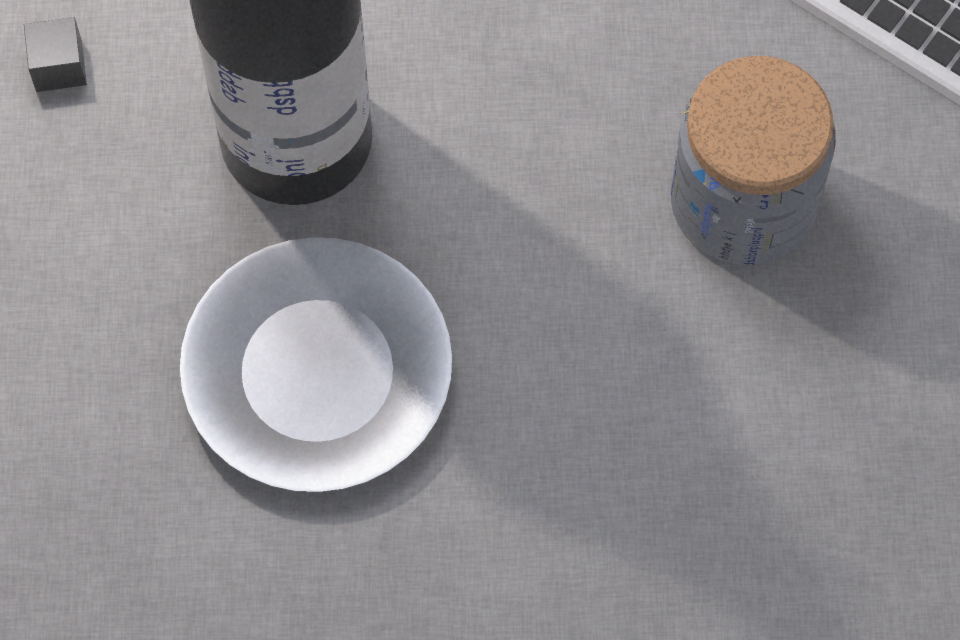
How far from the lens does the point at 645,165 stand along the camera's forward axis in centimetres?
156.6

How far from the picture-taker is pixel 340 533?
4.874 feet

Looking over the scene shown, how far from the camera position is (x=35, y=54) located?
1.560m

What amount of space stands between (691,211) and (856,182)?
4.46 inches

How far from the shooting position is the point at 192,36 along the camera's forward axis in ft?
5.242

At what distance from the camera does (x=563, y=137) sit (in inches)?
61.93

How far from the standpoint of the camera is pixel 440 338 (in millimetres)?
1510

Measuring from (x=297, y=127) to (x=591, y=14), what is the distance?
0.227 m

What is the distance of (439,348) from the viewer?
1509 millimetres

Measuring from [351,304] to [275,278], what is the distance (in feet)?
0.147

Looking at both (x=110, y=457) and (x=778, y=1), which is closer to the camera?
(x=110, y=457)

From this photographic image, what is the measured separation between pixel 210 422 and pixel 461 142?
223 mm

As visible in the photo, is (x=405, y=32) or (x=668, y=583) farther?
(x=405, y=32)

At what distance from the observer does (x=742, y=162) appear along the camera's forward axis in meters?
1.449

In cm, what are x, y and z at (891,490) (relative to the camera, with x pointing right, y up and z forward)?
(22.5, -9.3, 149.4)

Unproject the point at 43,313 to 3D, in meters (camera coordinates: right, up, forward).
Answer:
(-0.245, 0.004, 1.533)

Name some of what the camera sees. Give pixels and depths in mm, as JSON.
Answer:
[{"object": "cube", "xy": [55, 54], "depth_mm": 1560}, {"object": "jar", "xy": [752, 160], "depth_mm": 1449}]
